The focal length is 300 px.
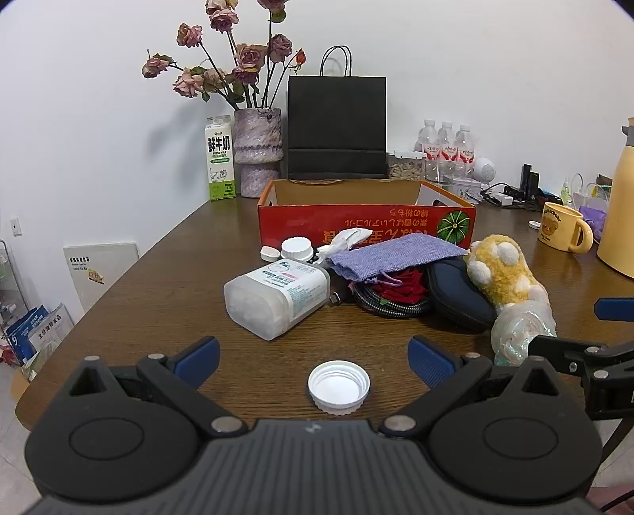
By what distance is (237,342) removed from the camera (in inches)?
9.83

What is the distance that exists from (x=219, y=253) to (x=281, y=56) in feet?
1.604

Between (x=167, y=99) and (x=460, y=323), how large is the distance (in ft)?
3.135

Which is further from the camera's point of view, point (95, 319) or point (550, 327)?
point (95, 319)

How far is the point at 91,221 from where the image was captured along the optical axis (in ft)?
2.917

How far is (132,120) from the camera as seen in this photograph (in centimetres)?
75.1

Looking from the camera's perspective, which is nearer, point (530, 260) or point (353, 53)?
point (530, 260)

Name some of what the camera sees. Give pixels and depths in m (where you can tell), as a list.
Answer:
- coiled cable [385, 308]
- open red cardboard box [299, 221]: 0.399 m
- milk carton [220, 159]: 0.731 m
- white bottle cap [339, 387]: 0.192 m
- clear plastic container [277, 295]
- yellow jug [620, 206]

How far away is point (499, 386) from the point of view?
0.078 m

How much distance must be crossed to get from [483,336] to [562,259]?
0.336m

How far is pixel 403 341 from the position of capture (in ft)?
0.814

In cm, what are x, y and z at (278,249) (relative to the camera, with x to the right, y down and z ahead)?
(-5.1, -2.2, 41.6)

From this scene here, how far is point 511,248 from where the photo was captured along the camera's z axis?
228 millimetres

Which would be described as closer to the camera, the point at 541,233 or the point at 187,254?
the point at 187,254

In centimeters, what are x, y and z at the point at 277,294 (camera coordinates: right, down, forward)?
(-3.1, 2.5, 24.4)

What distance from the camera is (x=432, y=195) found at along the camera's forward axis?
0.558 m

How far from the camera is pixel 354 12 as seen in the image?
24.74 inches

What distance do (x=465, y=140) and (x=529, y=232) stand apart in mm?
395
